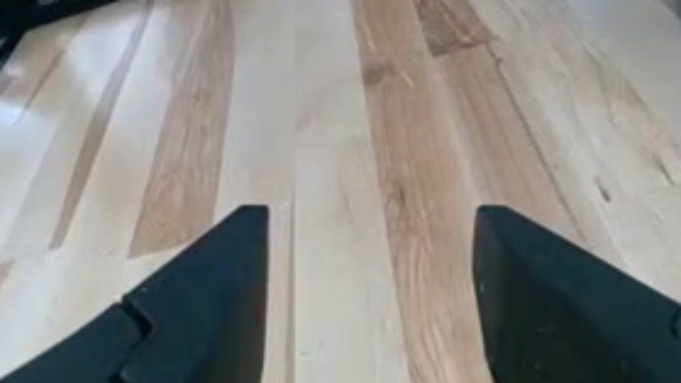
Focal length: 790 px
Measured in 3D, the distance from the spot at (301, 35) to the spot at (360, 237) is 23cm.
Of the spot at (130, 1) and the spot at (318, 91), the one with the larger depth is the spot at (130, 1).
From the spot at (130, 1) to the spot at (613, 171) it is 52cm.
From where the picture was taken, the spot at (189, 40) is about 61cm away.
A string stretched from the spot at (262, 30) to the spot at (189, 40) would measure 7cm.
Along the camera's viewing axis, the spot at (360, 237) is 36cm out.
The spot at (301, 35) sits 55cm from the camera.
